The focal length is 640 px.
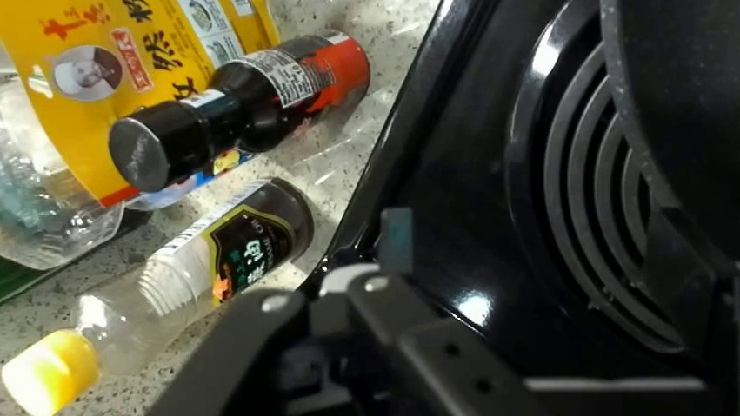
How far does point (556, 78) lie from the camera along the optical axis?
27.2 cm

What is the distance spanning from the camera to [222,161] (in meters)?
0.37

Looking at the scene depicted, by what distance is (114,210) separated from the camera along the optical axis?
1.035ft

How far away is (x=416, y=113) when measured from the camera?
12.30 inches

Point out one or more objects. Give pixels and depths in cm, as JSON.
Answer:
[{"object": "yellow packet", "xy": [120, 37], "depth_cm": 31.5}]

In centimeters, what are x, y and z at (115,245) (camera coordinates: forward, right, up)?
(52.1, -19.9, -2.9)

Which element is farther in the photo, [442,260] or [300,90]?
[442,260]

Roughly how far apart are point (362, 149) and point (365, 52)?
0.211 feet

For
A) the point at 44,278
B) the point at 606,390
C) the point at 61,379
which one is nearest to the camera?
the point at 606,390

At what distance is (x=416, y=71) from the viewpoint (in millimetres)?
303

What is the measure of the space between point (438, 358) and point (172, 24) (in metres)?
0.30

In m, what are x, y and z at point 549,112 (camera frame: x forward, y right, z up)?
(0.279, 0.080, 0.043)

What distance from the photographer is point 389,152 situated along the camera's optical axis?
1.076 ft

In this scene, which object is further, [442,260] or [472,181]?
[442,260]

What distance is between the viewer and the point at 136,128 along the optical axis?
26.6 centimetres

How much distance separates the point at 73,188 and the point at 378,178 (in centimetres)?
14.3

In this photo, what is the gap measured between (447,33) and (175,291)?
0.713 ft

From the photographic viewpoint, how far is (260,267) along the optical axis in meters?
0.42
